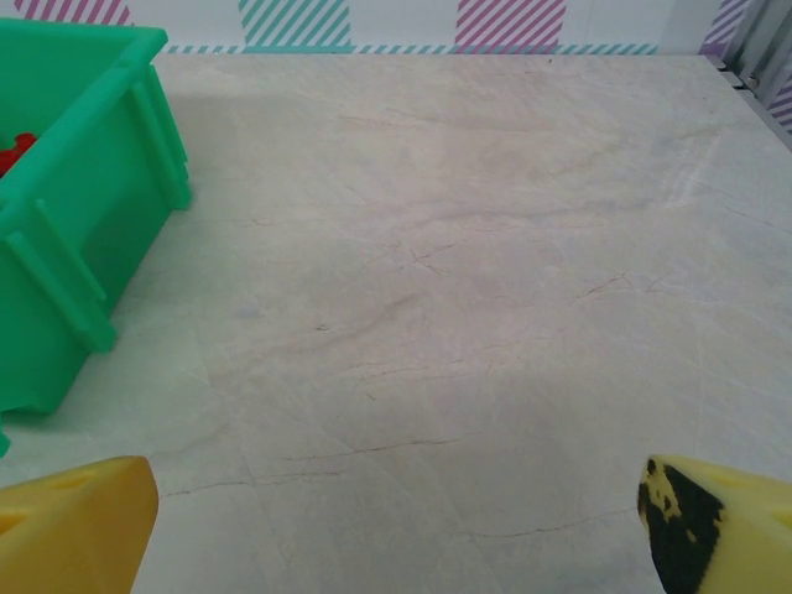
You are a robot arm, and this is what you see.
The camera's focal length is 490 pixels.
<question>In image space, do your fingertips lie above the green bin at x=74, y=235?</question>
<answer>No.</answer>
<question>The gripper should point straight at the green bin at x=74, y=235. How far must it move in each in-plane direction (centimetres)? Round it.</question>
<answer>12cm left and 1cm up.</answer>
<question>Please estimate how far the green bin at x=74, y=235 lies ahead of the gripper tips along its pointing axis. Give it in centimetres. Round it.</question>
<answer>That'd be 10cm.</answer>
